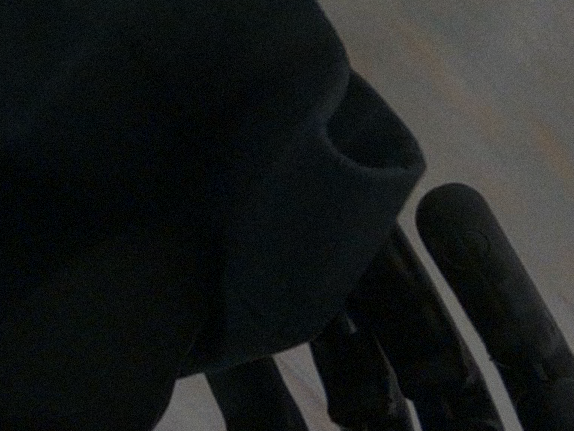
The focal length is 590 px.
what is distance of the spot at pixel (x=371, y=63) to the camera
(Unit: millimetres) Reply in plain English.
Estimated at 520 millimeters.
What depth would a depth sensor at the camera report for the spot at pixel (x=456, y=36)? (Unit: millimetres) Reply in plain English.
The depth is 514 millimeters.
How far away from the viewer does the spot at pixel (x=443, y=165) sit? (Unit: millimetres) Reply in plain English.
It's roughly 544 millimeters from the lens.
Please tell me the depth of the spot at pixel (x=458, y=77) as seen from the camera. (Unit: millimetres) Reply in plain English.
Approximately 523 millimeters.
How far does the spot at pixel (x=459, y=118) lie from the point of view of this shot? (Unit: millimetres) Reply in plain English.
Estimated at 533 millimeters.
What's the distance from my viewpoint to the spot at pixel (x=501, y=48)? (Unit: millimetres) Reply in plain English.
Its depth is about 516 millimeters.
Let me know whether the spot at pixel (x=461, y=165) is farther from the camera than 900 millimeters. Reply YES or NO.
NO
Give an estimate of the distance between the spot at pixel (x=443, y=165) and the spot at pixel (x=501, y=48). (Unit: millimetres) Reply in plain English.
roughly 116 millimeters
